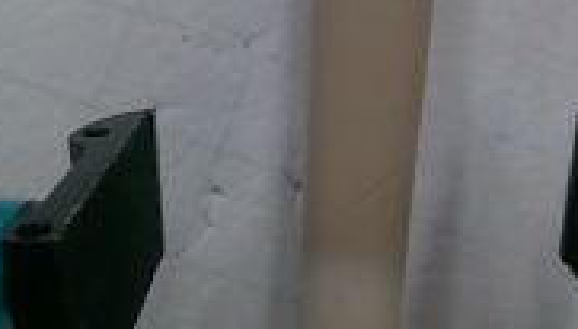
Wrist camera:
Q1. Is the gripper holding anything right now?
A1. No, its jaws are open and it doesn't appear to be holding anything.

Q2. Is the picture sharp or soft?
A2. The picture is rather soft and slightly blurry, with little fine detail.

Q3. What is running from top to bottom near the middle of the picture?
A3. A plain tan strip or bar

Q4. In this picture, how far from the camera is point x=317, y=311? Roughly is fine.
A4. about 10 cm

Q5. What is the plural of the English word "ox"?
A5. Oxen

